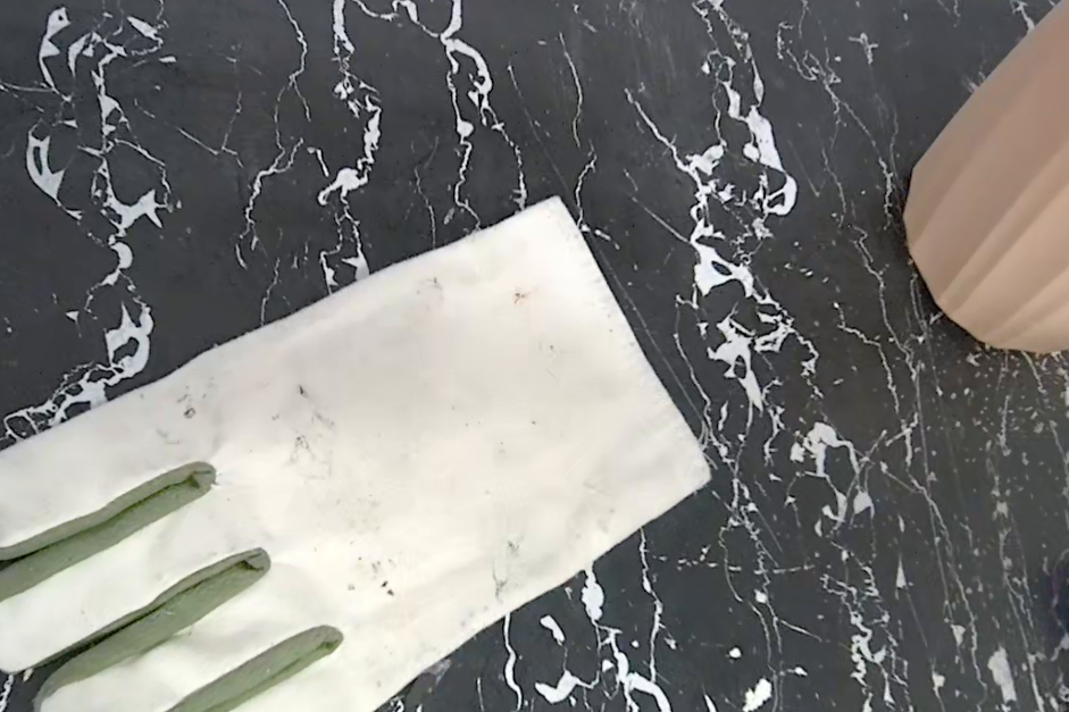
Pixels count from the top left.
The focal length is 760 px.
(1) Not the length, the width: how wide is the white glove at [397, 461]? Round it. Spell it out.
Solution: five inches
(2) Give me the longest visible dimension of the white glove at [397, 461]. Round it. Spell it out.
Solution: ten inches
(3) Report the depth value at the white glove at [397, 461]. Round it. Spell it out.
Solution: eleven inches
